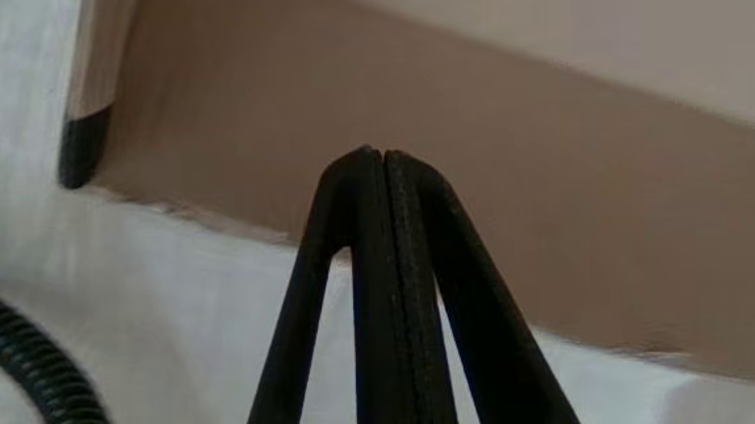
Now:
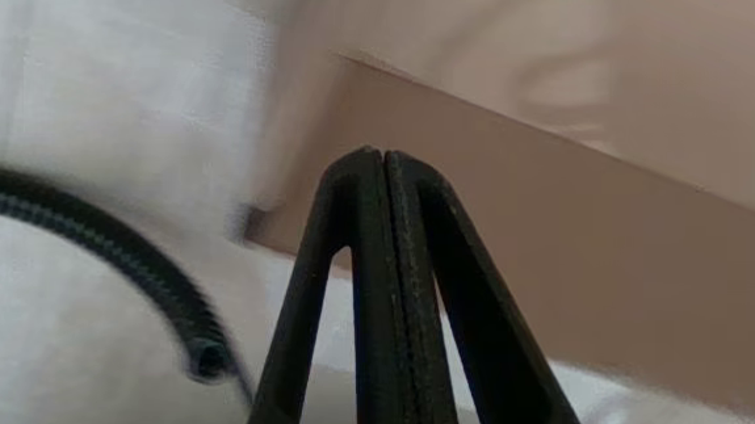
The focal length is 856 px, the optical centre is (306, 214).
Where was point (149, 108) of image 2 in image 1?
[7, 154]
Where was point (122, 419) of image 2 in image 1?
out of view
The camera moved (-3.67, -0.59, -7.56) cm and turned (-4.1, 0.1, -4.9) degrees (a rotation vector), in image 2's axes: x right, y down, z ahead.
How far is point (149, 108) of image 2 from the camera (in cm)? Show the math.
Match in image 1: (7, 154)
Lens distortion: small
Corrected for the turn = (7, 154) rotated by (4.1, -0.1, 4.9) degrees = (12, 66)
Shift in x = 12 - 149 = -137 px
Pixels from centre = 12 - 306 = -294 px
Depth = (focal length * move right - pixels from centre * move ahead) / shift = (856 * (-3.67) - (-294) * (-7.56)) / (-137) = (-3141.52 - 2222.64) / (-137) = -5364.16 / (-137) = 39.2 cm
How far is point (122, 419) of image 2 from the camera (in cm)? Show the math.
Match in image 1: out of view, so can't triangulate
Estimated depth: about 55.7 cm
